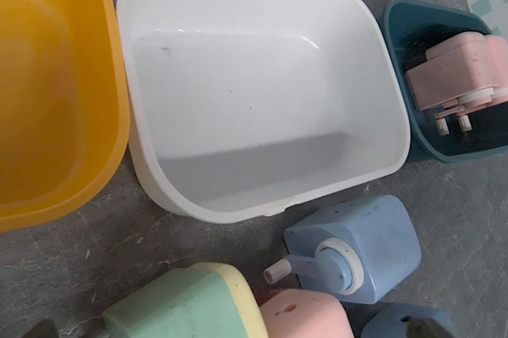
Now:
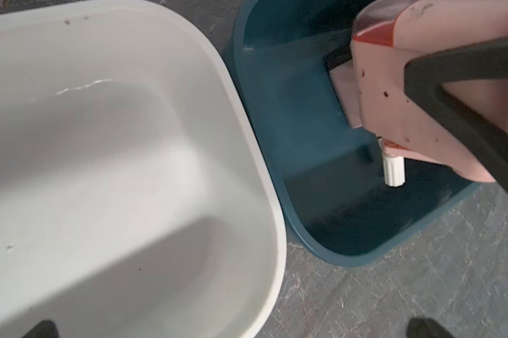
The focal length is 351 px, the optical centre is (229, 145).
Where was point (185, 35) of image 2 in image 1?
[363, 11]
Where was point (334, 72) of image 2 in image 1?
[410, 71]
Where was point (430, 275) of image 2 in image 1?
[465, 226]
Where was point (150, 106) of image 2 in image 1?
[314, 59]
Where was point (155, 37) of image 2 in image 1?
[343, 11]
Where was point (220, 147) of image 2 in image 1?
[365, 82]
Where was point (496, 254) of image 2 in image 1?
[507, 231]
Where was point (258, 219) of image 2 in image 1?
[391, 120]
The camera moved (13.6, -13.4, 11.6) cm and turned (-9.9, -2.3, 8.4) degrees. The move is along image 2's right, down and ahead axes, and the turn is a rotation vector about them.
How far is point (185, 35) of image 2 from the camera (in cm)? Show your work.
In image 1: (363, 11)
Lens distortion: small, but non-square pixels can throw off triangulation
Depth ≈ 17.6 cm
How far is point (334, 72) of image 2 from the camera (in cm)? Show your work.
In image 1: (410, 71)
Lens distortion: small, but non-square pixels can throw off triangulation
Depth ≈ 28.9 cm
